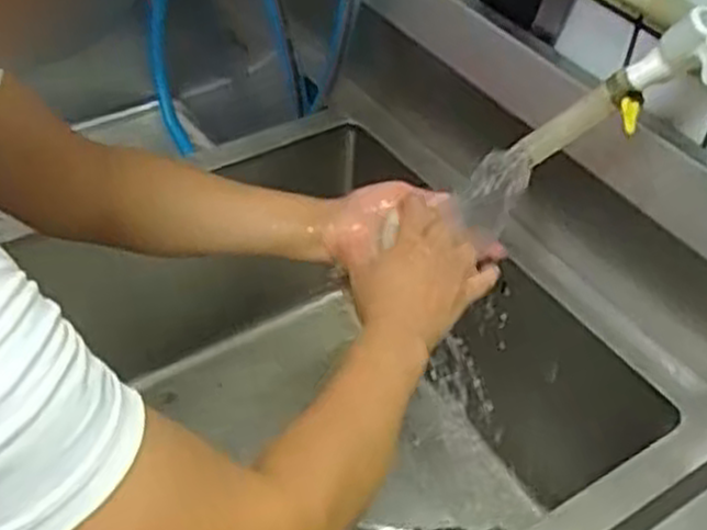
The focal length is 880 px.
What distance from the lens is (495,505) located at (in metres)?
0.931

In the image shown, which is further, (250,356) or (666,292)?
(250,356)

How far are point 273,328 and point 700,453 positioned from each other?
57.3 centimetres

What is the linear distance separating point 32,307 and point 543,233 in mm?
459

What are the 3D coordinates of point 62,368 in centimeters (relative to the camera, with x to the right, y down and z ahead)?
(-11.5, 4.1, 34.6)

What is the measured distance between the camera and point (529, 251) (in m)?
0.724

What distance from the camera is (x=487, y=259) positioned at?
0.722m

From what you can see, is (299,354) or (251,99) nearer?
(299,354)

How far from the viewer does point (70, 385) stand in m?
0.345

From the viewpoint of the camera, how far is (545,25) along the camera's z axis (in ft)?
2.826

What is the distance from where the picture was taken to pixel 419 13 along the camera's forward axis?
94.8cm

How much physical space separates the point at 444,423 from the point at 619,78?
42.6 centimetres

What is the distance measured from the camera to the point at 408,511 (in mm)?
945

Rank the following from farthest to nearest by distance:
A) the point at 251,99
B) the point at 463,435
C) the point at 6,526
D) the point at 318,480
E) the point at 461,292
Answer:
the point at 251,99, the point at 463,435, the point at 461,292, the point at 318,480, the point at 6,526

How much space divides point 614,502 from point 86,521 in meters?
0.446

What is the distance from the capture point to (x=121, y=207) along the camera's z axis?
26.02 inches

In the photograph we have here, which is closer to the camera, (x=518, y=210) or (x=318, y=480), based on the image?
(x=318, y=480)

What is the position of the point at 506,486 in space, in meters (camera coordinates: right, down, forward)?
(0.162, 0.234, 0.926)

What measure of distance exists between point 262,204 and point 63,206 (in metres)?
0.155

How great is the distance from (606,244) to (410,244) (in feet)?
0.542

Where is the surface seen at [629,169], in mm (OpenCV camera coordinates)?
(247, -86, 789)

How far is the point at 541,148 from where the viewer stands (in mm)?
665

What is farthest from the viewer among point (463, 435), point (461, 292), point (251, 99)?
point (251, 99)
